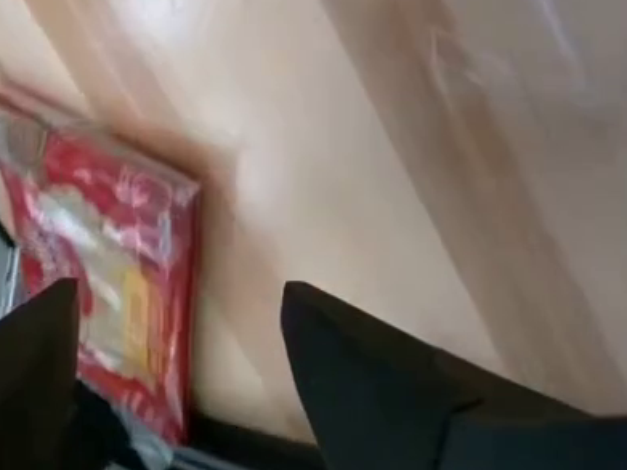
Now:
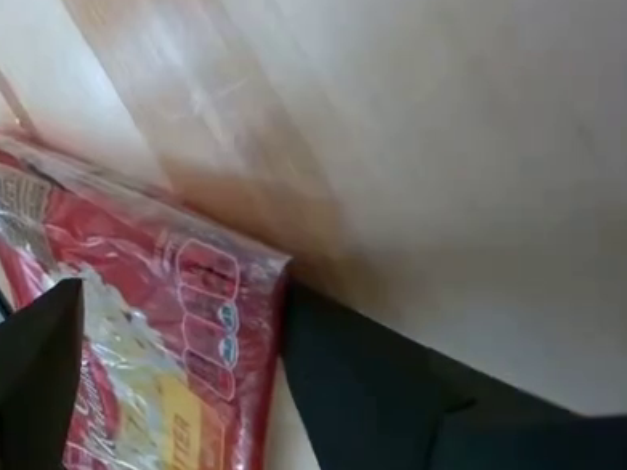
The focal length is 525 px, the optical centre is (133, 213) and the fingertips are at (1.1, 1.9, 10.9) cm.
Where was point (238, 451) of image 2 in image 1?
[173, 317]
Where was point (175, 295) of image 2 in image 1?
[131, 210]
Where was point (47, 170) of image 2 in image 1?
[45, 118]
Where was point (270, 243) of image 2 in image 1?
[195, 173]
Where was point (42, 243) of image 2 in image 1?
[45, 173]
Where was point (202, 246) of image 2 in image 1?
[148, 176]
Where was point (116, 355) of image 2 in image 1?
[92, 256]
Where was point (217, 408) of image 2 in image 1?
[159, 286]
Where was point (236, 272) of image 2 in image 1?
[168, 193]
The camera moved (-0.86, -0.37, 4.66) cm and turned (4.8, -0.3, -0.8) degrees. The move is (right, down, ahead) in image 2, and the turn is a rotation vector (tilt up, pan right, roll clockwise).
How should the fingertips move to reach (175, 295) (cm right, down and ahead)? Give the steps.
In image 1: (131, 210)
Lens distortion: small
Corrected for the turn = (131, 210) rotated by (-4.8, 0.3, 0.8) degrees = (133, 254)
Parallax in x = 133 - 175 = -42 px
Pixels from centre = 133 - 133 = 0 px
Depth = (focal length * move right - pixels from centre * move ahead) / parallax = (525 * (-0.86) - 0 * 4.66) / (-42) = (-451.5 - 0) / (-42) = -451.5 / (-42) = 10.8 cm
Right of the camera = (x - centre x) * depth / focal length = (175 - 133) * 10.8 / 525 = 0.9 cm
Down from the camera = (y - centre y) * depth / focal length = (295 - 213) * 10.8 / 525 = 1.7 cm
From the fingertips = (right, down, depth) - fingertips = (0.9, 1.7, 10.8) - (1.1, 1.9, 10.9) = (-0.2, -0.2, -0.1) cm
Would the fingertips close on that exact spot? yes
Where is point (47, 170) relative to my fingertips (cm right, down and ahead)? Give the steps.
In image 1: (45, 118)
Lens distortion: small
Corrected for the turn = (45, 118) rotated by (-4.8, 0.3, 0.8) degrees = (50, 162)
Parallax in y = 162 - 170 = -8 px, too small to triangulate
Depth by eye ≈ 12.3 cm
Right of the camera = (x - centre x) * depth / focal length = (47 - 133) * 12.3 / 525 = -2.0 cm
Down from the camera = (y - centre y) * depth / focal length = (170 - 213) * 12.3 / 525 = -1.0 cm
From the fingertips = (right, down, depth) - fingertips = (-2.0, -1.0, 12.3) - (1.1, 1.9, 10.9) = (-3.1, -2.9, 1.4) cm
Would the fingertips close on that exact spot? no
